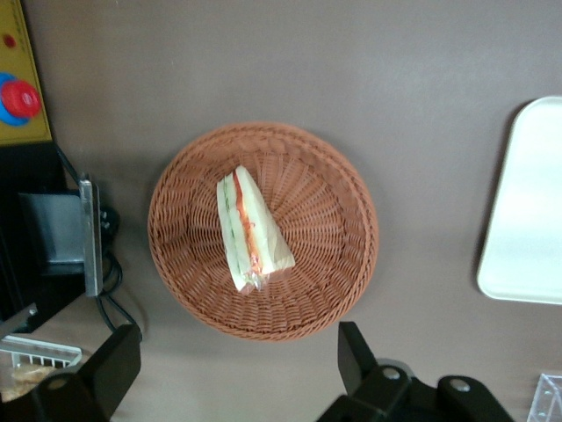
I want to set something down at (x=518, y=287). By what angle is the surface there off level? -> roughly 3 degrees
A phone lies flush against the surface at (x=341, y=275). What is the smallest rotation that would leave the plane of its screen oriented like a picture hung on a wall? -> roughly 28 degrees
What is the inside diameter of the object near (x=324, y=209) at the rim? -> roughly 10.7 in
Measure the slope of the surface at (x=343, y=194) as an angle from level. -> roughly 63 degrees
